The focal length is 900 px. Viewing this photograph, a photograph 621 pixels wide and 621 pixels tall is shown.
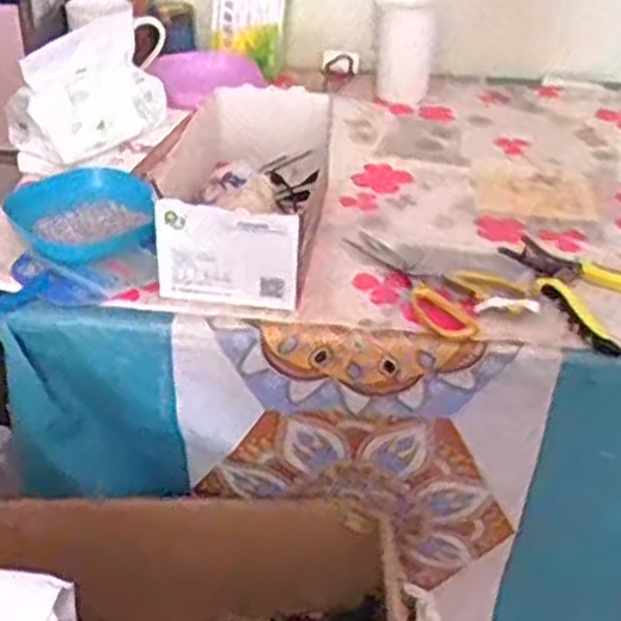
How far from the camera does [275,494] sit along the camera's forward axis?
856 mm

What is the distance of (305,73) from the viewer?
1202mm

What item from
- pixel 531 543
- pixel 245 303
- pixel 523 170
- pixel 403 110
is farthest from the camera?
pixel 403 110

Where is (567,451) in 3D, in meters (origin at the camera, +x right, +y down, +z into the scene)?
(0.224, 0.123, 0.799)

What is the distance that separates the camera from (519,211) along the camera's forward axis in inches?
36.12

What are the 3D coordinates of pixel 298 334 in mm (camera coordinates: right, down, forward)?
(-10, 20, 748)

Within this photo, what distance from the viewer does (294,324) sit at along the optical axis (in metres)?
0.75

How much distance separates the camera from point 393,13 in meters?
1.08

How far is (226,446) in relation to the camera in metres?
0.82

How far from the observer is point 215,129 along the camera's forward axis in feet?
3.05

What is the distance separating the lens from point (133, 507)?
2.907 feet

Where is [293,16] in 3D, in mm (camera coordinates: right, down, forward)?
(-22, -379, 1160)

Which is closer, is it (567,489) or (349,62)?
(567,489)

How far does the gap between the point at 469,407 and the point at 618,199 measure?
324 mm

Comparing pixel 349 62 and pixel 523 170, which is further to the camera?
pixel 349 62

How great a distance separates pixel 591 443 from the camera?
78.6 centimetres

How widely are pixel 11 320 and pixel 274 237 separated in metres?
0.24

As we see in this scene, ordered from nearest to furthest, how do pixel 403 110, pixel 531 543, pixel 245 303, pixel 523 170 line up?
pixel 245 303 → pixel 531 543 → pixel 523 170 → pixel 403 110

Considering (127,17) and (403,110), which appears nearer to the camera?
(127,17)

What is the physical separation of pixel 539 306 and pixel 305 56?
55.8cm

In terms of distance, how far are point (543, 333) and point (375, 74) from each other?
0.51 meters

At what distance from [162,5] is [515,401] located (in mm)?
674

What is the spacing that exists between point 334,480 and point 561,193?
1.246 feet
